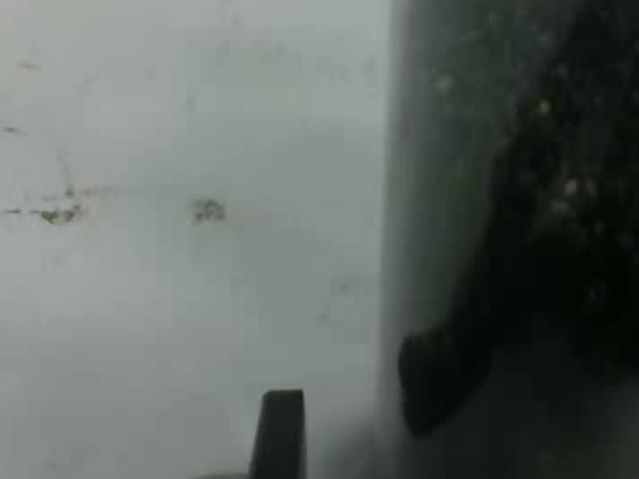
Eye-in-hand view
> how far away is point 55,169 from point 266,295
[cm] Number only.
6.6
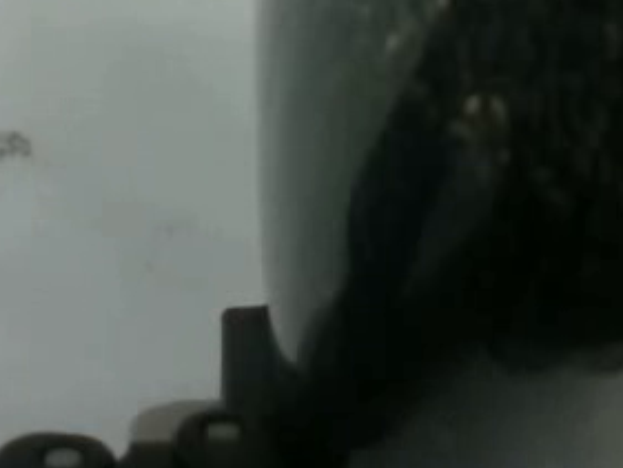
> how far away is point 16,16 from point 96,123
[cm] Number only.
3.6
